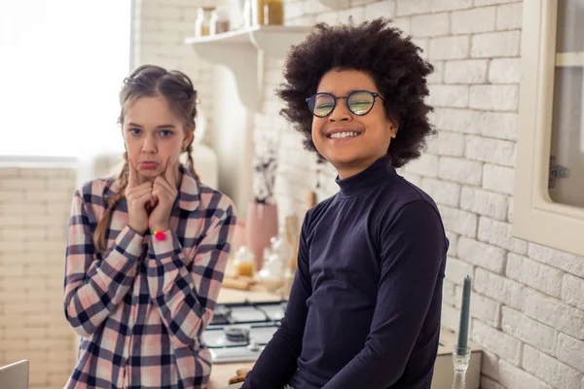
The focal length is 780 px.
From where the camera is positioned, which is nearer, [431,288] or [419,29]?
[431,288]

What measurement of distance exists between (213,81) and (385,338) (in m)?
3.44

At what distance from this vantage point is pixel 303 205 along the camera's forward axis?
3.40m

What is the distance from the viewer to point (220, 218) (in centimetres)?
208

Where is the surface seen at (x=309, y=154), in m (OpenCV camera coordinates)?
(0.07, -0.17, 3.32)

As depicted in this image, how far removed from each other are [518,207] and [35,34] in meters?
3.67

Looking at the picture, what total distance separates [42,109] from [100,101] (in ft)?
1.13

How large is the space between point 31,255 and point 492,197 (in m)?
3.12

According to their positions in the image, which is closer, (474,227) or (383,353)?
(383,353)

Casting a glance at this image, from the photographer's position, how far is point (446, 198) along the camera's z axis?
230 centimetres

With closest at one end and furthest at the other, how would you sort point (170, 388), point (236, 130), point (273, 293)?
1. point (170, 388)
2. point (273, 293)
3. point (236, 130)

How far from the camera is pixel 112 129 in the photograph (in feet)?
14.6

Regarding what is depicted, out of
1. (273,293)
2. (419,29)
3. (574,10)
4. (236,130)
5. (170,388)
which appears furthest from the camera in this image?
(236,130)

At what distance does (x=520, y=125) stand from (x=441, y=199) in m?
0.90

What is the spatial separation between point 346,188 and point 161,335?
28.9 inches

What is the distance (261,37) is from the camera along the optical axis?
2891mm

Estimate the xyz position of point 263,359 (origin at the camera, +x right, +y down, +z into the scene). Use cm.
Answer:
(-6, 35, 166)

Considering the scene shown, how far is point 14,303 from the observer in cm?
441

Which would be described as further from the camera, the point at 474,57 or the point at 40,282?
the point at 40,282

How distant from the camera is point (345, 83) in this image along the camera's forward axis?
1516 mm

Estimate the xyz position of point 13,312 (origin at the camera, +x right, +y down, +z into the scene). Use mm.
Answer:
(-1582, 671, 4406)

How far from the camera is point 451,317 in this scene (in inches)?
91.4

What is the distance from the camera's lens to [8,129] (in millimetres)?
4516
